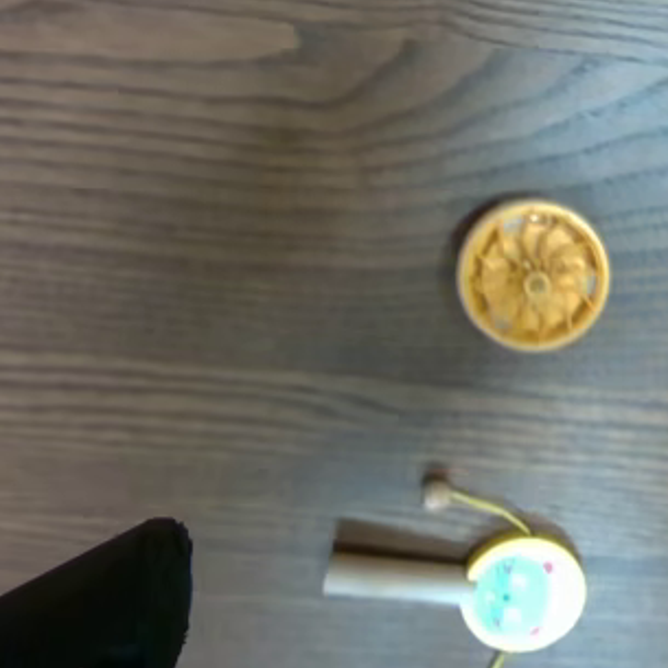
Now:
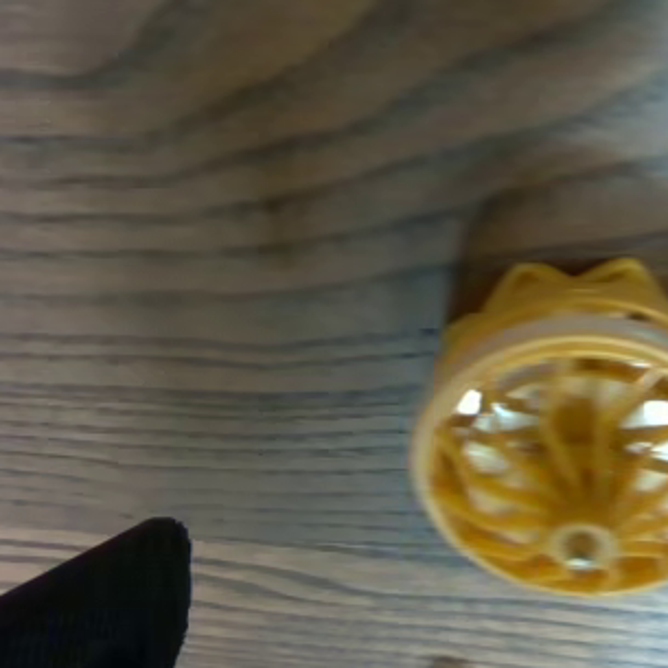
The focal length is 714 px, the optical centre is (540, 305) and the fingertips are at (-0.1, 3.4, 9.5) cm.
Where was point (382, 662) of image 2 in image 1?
[395, 470]
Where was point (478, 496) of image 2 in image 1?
[490, 283]
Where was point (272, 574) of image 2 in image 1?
[341, 398]
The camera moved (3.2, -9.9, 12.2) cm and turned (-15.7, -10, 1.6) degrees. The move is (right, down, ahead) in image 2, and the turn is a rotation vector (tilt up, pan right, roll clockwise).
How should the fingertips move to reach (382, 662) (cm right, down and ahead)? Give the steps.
Match in image 1: (395, 470)
Lens distortion: small
Without the rotation = (395, 470) rotated by (15.7, 10, -1.6) degrees = (526, 272)
Parallax in y = 272 - 662 = -390 px
Pixels from centre = 272 - 305 = -33 px
Depth = (focal length * move down - pixels from centre * move ahead) / parallax = (714 * (-9.9) - (-33) * 12.2) / (-390) = (-7068.6 - (-402.6)) / (-390) = -6666 / (-390) = 17.1 cm
Right of the camera = (x - centre x) * depth / focal length = (382 - 540) * 17.1 / 714 = -3.8 cm
Down from the camera = (y - centre y) * depth / focal length = (662 - 305) * 17.1 / 714 = 8.6 cm
From the fingertips = (right, down, depth) - fingertips = (-3.8, 8.6, 17.1) - (-0.1, 3.4, 9.5) = (-3.7, 5.2, 7.6) cm
Between the fingers? no
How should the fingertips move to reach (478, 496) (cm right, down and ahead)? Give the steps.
Match in image 1: (490, 283)
Lens distortion: small
Without the rotation = (490, 283) rotated by (15.7, 10, -1.6) degrees = (613, 79)
Parallax in y = 79 - 496 = -417 px
Pixels from centre = 79 - 305 = -226 px
Depth = (focal length * move down - pixels from centre * move ahead) / parallax = (714 * (-9.9) - (-226) * 12.2) / (-417) = (-7068.6 - (-2757.2)) / (-417) = -4311.4 / (-417) = 10.3 cm
Right of the camera = (x - centre x) * depth / focal length = (478 - 540) * 10.3 / 714 = -0.9 cm
Down from the camera = (y - centre y) * depth / focal length = (496 - 305) * 10.3 / 714 = 2.8 cm
From the fingertips = (right, down, depth) - fingertips = (-0.9, 2.8, 10.3) - (-0.1, 3.4, 9.5) = (-0.8, -0.6, 0.8) cm
Between the fingers? maybe
